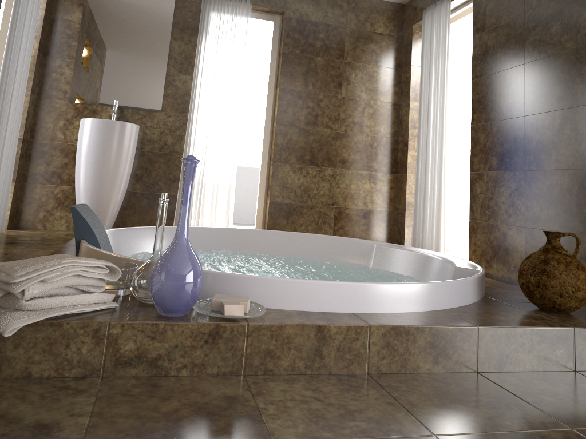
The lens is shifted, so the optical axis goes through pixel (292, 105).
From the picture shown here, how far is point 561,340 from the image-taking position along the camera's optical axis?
1.48 meters

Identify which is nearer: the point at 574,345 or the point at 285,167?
the point at 574,345

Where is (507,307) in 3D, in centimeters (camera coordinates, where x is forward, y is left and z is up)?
(172, -75, -70)

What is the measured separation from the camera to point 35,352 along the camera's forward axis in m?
1.12

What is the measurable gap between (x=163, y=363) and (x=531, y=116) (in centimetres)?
278

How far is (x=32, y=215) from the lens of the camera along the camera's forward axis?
4015 mm

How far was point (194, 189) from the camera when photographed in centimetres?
432

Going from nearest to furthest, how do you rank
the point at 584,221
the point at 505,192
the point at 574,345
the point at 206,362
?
1. the point at 206,362
2. the point at 574,345
3. the point at 584,221
4. the point at 505,192

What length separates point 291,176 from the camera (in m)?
4.62

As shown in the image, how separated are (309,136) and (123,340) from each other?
360 centimetres

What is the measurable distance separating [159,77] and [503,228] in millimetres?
3031

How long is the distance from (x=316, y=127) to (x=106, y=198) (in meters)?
1.98

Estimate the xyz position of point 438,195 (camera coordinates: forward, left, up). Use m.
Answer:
(4.02, -1.18, -0.73)

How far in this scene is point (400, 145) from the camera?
491 centimetres

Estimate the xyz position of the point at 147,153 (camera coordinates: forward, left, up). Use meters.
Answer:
(4.32, 1.27, -0.42)

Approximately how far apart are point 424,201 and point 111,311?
338 centimetres

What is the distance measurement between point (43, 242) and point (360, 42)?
329 centimetres

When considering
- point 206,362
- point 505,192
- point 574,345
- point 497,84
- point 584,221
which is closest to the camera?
point 206,362

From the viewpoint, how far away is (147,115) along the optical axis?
4.37m

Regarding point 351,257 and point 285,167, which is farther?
point 285,167

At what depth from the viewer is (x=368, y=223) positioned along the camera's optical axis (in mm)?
4747

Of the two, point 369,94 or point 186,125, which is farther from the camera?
point 369,94

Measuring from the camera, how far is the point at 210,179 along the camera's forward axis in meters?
4.42
